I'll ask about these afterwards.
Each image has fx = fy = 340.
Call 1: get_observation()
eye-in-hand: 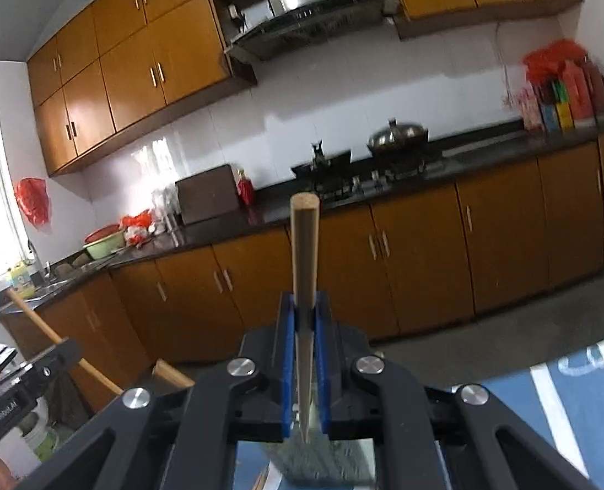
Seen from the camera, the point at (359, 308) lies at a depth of 1.55 meters.
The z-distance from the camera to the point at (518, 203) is 1.25 meters.
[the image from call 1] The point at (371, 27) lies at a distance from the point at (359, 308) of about 1.53 meters.
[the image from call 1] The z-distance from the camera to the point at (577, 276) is 1.29 meters.
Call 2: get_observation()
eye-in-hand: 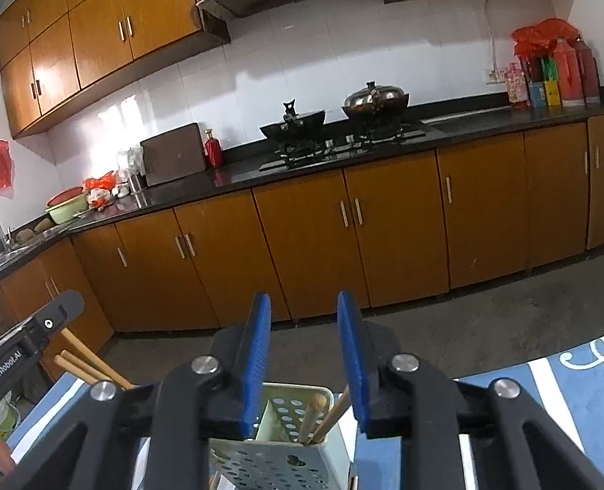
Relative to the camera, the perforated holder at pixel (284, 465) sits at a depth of 0.24 meters.
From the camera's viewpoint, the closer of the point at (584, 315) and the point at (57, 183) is the point at (584, 315).
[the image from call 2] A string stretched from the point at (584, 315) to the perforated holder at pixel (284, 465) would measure 1.45 meters.
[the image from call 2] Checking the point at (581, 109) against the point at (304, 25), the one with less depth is the point at (581, 109).
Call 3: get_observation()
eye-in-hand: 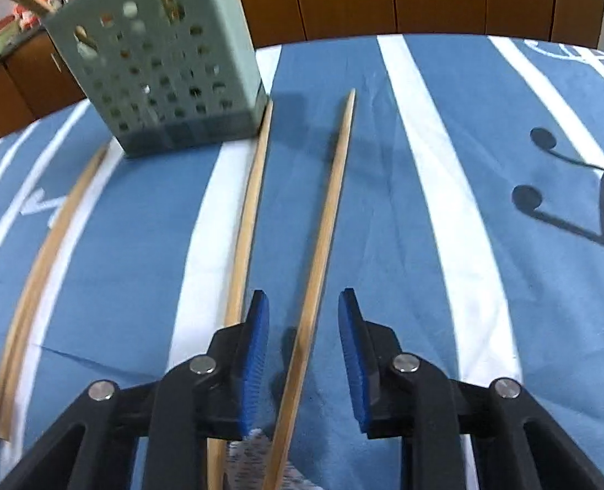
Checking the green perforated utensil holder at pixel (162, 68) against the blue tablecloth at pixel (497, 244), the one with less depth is the blue tablecloth.
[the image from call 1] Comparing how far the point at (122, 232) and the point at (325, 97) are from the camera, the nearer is the point at (325, 97).
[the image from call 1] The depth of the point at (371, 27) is 1.61 meters.
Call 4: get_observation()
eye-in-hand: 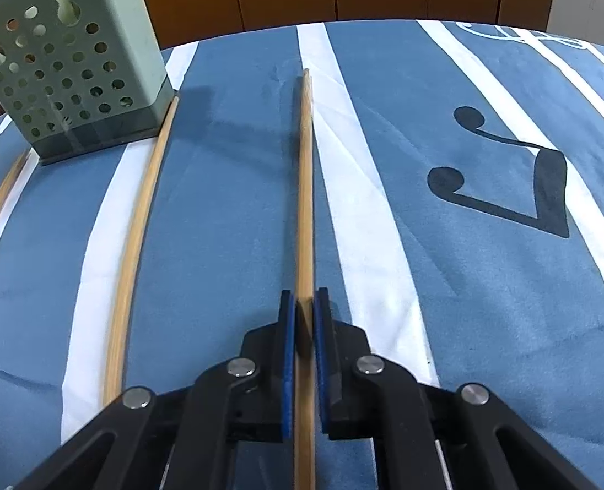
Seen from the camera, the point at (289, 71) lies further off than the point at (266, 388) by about 0.17 meters.
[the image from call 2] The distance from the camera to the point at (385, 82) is 1.62 meters.
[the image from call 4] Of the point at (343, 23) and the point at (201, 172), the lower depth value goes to the point at (201, 172).
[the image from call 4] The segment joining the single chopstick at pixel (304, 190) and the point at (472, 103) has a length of 0.14 meters.
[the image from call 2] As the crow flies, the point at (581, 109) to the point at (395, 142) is 0.97 meters.
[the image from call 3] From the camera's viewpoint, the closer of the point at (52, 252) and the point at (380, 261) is the point at (380, 261).
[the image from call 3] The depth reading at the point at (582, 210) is 0.15 meters.
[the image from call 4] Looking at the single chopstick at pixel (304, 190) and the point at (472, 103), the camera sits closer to the single chopstick at pixel (304, 190).
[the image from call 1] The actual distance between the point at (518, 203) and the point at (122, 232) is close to 2.38 meters.
